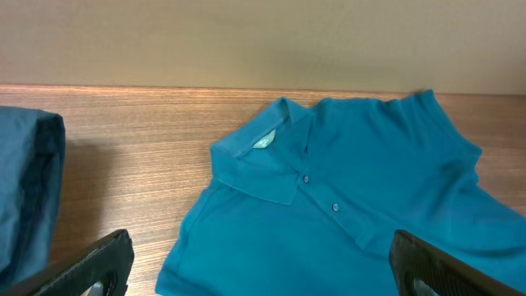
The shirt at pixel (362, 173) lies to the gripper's right.
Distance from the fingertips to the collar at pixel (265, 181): 11.8 inches.
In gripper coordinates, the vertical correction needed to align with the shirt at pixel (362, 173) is 6.2 inches down.
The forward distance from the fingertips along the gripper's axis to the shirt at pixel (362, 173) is 12.0 inches.
